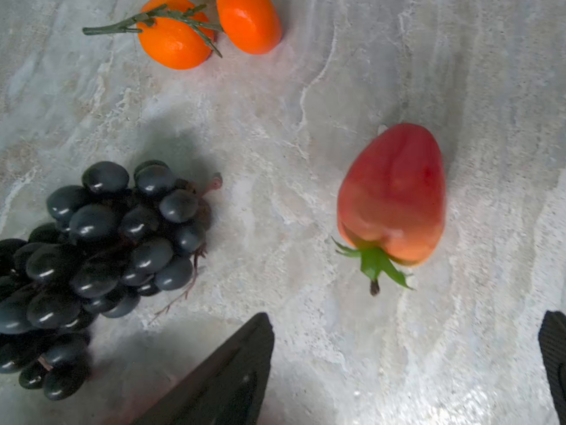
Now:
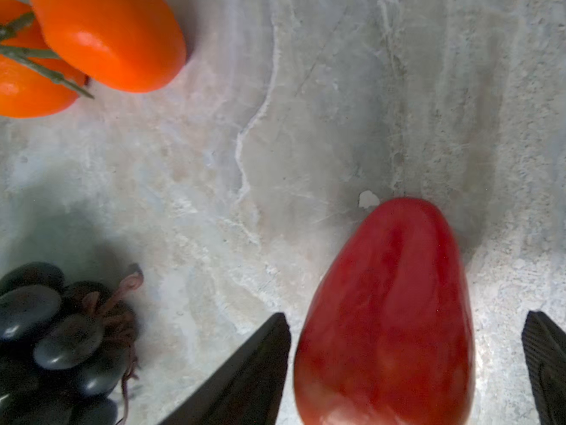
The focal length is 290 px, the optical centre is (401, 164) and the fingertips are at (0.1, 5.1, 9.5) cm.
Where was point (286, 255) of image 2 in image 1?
[325, 167]
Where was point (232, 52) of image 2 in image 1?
[306, 39]
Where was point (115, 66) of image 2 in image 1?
[251, 33]
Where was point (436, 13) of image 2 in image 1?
[431, 23]
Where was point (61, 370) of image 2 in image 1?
[171, 222]
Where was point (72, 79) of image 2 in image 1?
[215, 44]
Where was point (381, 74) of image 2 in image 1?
[397, 55]
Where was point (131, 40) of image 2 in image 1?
[262, 20]
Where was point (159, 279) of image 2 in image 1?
[233, 184]
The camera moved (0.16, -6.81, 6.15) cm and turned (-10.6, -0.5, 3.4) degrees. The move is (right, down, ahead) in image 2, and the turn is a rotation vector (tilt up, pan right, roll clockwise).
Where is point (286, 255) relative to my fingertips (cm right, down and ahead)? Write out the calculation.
In image 1: (325, 167)
Lens distortion: small
Corrected for the turn = (325, 167) rotated by (10.6, 0.5, -3.4) degrees = (325, 117)
Parallax in y = 117 − 255 = -138 px
Pixels from centre = 117 − 164 = -47 px
Depth = (focal length × move down − pixels from centre × move ahead) / parallax = (290 × (-6.81) − (-47) × 6.15) / (-138) = (-1974.9 − (-289.05)) / (-138) = -1685.85 / (-138) = 12.2 cm
Right of the camera ≈ -4.9 cm
Down from the camera ≈ 3.6 cm
From the fingertips = (right, down, depth) − fingertips = (-4.9, 3.6, 12.2) − (0.1, 5.1, 9.5) = (-5.0, -1.5, 2.7) cm
Between the fingers? no
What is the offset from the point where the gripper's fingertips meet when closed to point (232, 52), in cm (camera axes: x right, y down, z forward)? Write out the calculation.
In image 1: (306, 39)
Lens distortion: small, but non-square pixels can throw off triangulation
Depth ≈ 12.2 cm
Right of the camera ≈ -7.2 cm
Down from the camera ≈ -4.4 cm
From the fingertips = (right, down, depth) − fingertips = (-7.2, -4.4, 12.2) − (0.1, 5.1, 9.5) = (-7.3, -9.5, 2.7) cm
Between the fingers? no
